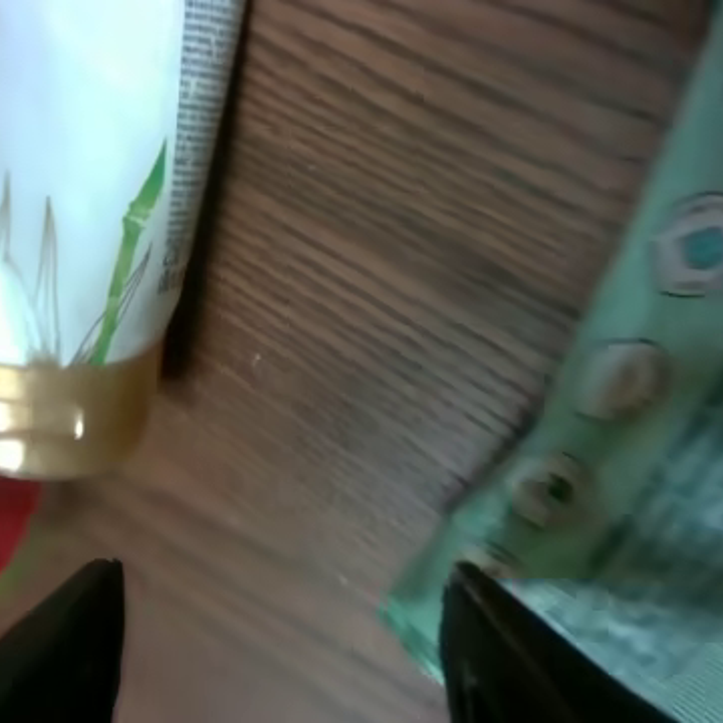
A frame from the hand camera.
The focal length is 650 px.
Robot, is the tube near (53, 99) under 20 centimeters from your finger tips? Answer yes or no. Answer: yes
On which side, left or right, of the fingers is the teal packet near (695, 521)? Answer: right
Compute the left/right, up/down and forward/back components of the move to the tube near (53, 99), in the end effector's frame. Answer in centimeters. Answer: left: 4.2 / up: 6.5 / forward: 5.4
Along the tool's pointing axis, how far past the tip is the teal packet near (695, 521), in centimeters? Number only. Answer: 1.5
